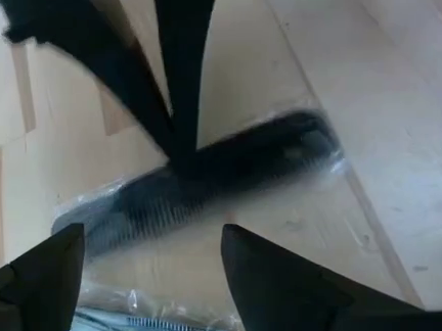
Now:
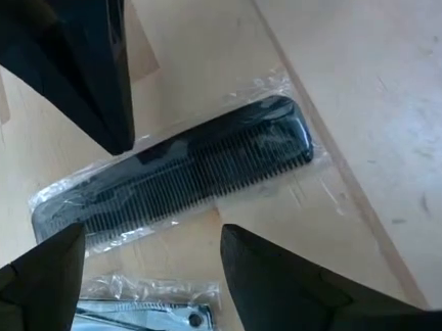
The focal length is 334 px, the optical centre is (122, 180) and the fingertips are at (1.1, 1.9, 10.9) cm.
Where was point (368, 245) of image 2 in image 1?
[390, 288]
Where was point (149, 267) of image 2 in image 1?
[166, 284]
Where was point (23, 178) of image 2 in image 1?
[42, 187]
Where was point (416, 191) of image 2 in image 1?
[440, 241]
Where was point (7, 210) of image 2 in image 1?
[22, 218]
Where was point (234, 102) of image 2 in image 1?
[259, 120]
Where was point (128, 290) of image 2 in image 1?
[145, 306]
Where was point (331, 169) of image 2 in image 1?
[355, 210]
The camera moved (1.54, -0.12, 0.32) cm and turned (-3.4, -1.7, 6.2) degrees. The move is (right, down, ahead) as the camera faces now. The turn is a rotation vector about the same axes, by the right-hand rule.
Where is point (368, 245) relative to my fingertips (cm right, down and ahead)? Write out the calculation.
In image 1: (390, 288)
Lens distortion: small
With the camera's turn undone = (390, 288) rotated by (3.4, 1.7, -6.2) degrees = (412, 239)
Shift in x = 412 - 368 = 44 px
Pixels from centre = 412 - 122 = 290 px
Depth = (focal length × move right - pixels from centre × move ahead) / shift = (334 × 1.54 - 290 × 0.32) / 44 = (514.36 - 92.8) / 44 = 421.56 / 44 = 9.6 cm
Right of the camera = (x - centre x) × depth / focal length = (368 - 122) × 9.6 / 334 = 7.1 cm
Down from the camera = (y - centre y) × depth / focal length = (245 - 180) × 9.6 / 334 = 1.9 cm
Offset = (right, down, depth) - fingertips = (7.1, 1.9, 9.6) - (1.1, 1.9, 10.9) = (6.0, 0.0, -1.3) cm
Between the fingers? no
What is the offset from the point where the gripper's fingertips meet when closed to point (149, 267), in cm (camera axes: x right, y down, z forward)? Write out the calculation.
In image 1: (166, 284)
Lens distortion: small
With the camera's turn undone = (166, 284) rotated by (3.4, 1.7, -6.2) degrees = (185, 257)
Shift in x = 185 - 149 = 36 px
Pixels from centre = 185 - 122 = 63 px
Depth = (focal length × move right - pixels from centre × move ahead) / shift = (334 × 1.54 - 63 × 0.32) / 36 = (514.36 - 20.16) / 36 = 494.2 / 36 = 13.7 cm
Right of the camera = (x - centre x) × depth / focal length = (149 - 122) × 13.7 / 334 = 1.1 cm
Down from the camera = (y - centre y) × depth / focal length = (267 - 180) × 13.7 / 334 = 3.6 cm
Offset = (right, down, depth) - fingertips = (1.1, 3.6, 13.7) - (1.1, 1.9, 10.9) = (0.0, 1.7, 2.8) cm
Between the fingers? no
